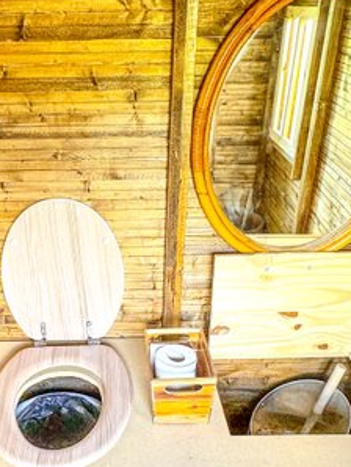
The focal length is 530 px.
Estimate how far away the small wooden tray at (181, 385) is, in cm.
185.0
